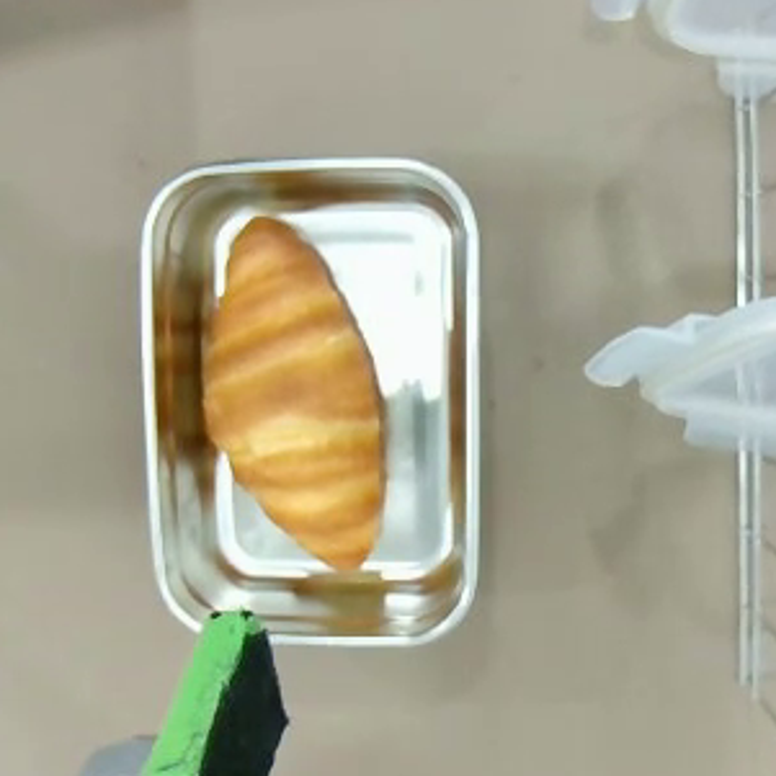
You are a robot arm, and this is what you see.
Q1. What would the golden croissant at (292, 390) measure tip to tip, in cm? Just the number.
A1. 12.5

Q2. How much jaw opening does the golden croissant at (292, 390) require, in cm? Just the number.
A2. 7.0

